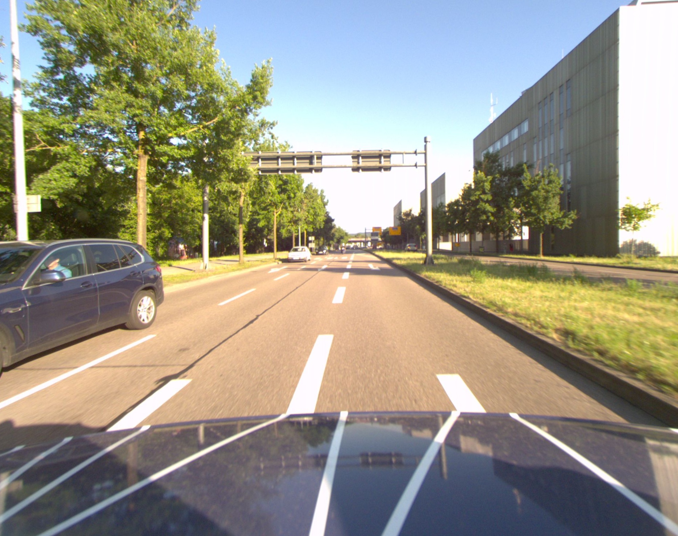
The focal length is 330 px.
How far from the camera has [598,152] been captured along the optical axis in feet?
107

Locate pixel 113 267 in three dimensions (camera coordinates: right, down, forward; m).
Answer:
(-4.02, -0.03, 5.97)

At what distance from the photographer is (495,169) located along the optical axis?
1621 inches

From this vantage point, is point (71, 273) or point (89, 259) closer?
point (89, 259)

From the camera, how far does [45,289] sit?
4417 millimetres

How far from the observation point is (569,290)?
9304mm

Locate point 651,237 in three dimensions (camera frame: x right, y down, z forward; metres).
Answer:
(29.05, -2.85, 30.14)

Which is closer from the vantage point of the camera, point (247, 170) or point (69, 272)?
point (69, 272)

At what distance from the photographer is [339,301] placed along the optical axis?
32.2 feet

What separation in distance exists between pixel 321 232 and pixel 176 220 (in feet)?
130

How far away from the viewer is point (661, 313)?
648 centimetres

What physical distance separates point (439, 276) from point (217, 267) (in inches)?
585

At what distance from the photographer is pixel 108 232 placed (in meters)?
22.1

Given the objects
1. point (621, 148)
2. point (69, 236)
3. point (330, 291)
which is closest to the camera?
point (330, 291)

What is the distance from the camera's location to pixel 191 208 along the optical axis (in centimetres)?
3351

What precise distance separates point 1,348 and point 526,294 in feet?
33.0

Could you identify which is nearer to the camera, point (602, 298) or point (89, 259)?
point (89, 259)

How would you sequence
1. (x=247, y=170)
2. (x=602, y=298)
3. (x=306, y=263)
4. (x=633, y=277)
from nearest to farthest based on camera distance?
(x=602, y=298) → (x=247, y=170) → (x=633, y=277) → (x=306, y=263)

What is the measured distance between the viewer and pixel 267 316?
786 cm

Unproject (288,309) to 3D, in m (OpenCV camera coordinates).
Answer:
(-1.31, 1.04, 8.60)

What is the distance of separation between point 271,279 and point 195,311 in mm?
7066

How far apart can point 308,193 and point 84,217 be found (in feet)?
85.2

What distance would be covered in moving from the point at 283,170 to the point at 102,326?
46.2 feet
